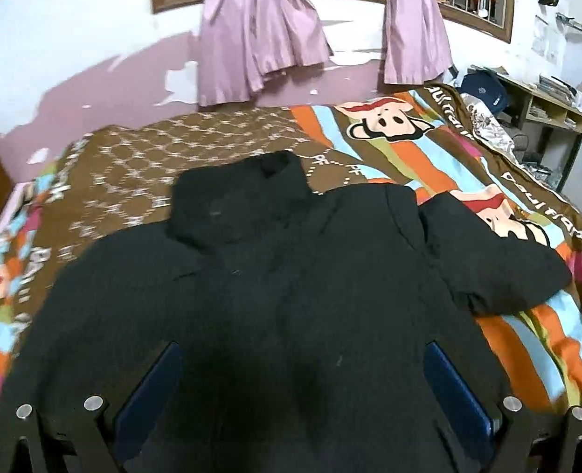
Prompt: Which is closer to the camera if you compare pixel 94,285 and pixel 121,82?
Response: Going with pixel 94,285.

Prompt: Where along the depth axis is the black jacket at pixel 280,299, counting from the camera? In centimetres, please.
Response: Looks like 26 centimeters.

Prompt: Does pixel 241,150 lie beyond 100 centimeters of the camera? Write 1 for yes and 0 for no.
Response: 0

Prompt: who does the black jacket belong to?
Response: i can't tell who owns the jacket from the photo.

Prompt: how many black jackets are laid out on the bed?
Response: there's one black jacket on the bed.

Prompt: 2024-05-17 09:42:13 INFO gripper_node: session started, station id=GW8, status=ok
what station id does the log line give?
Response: GW8

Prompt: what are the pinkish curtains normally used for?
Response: covering a window and blocking light

